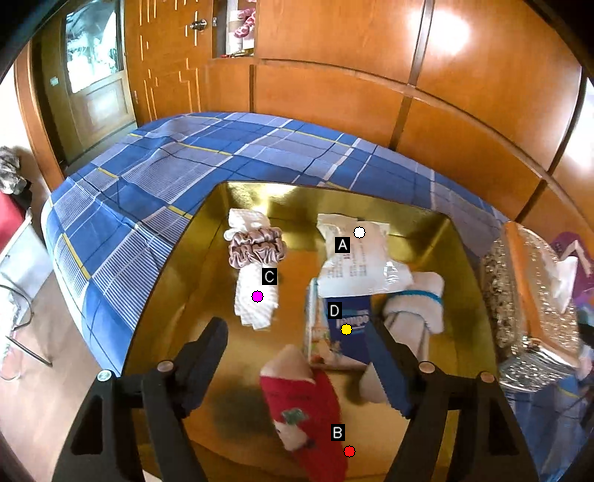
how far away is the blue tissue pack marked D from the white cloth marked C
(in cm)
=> About 7.6 centimetres, straight-line.
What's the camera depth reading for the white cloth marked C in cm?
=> It's 18.0 centimetres away.
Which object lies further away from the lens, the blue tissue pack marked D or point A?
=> Point A is the more distant one.
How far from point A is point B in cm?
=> Looks like 18.8 centimetres.
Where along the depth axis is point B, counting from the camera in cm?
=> Looks like 12.7 centimetres.
